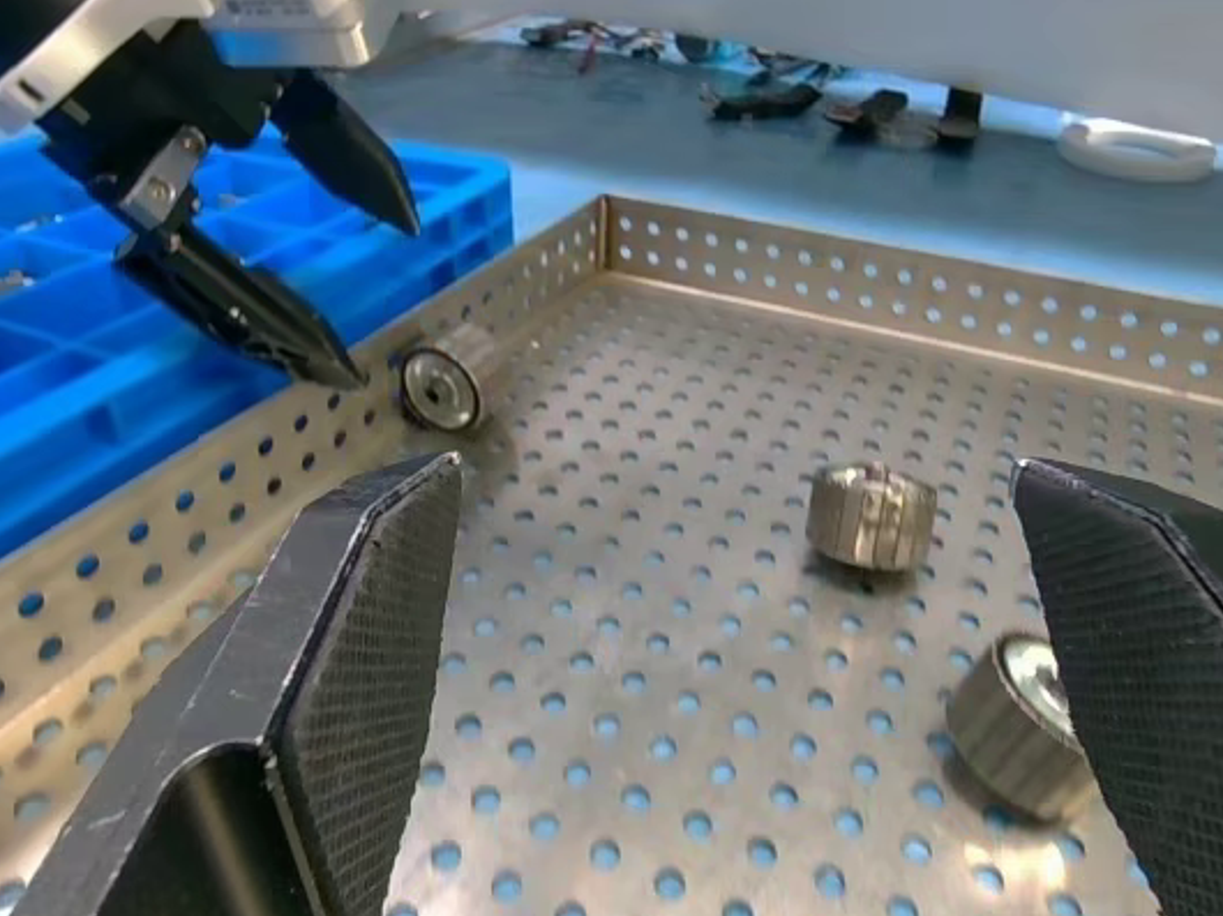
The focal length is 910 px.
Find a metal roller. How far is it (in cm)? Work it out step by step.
Position in the image: (868, 517)
Endpoints: (811, 506), (930, 525)
Span in the image = √((930 - 811)² + (525 - 506)²) = 121 px
Actual span ≈ 3.4 cm
Depth = focal length × actual span / span in the image = 910 × 3.4 / 121 = 25.6 cm
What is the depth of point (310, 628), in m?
0.066
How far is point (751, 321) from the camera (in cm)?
41.3
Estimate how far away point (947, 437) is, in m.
0.333
